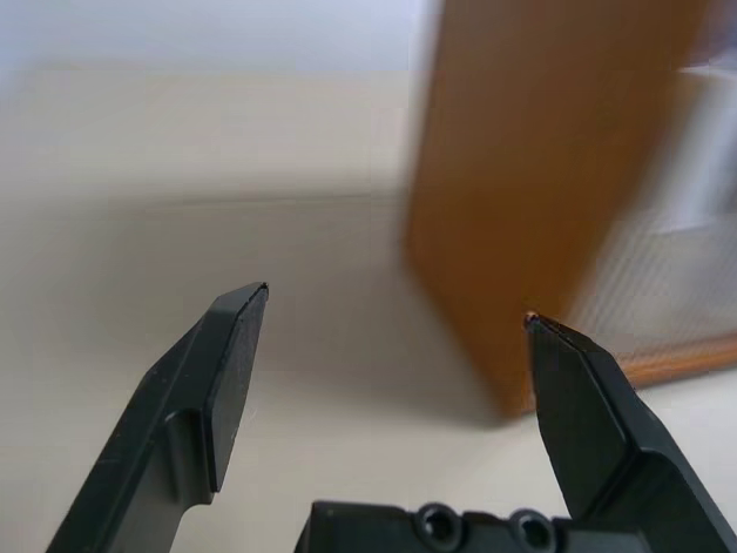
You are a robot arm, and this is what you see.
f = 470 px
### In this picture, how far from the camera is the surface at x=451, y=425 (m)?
0.188 m.

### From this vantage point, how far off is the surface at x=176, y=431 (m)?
0.067 m.

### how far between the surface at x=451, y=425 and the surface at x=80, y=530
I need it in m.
0.153 m.

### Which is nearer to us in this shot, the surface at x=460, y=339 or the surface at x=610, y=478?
The surface at x=610, y=478.

